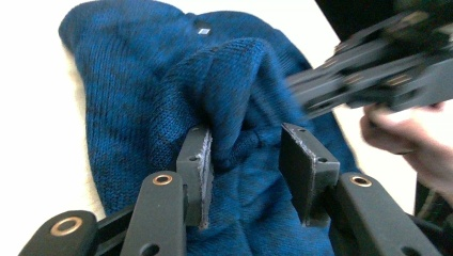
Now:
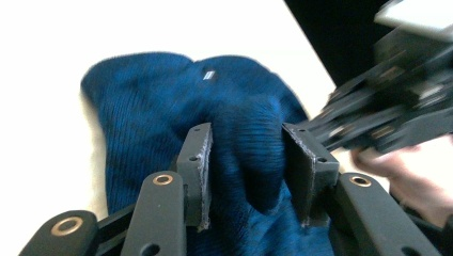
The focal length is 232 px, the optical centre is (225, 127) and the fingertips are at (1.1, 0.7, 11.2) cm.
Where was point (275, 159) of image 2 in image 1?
[295, 108]
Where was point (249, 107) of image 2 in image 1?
[266, 65]
